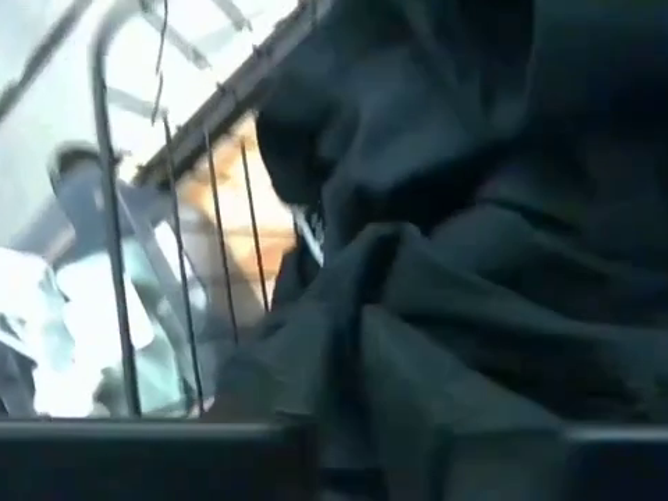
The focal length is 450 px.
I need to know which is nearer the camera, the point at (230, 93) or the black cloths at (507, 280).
That would be the black cloths at (507, 280).

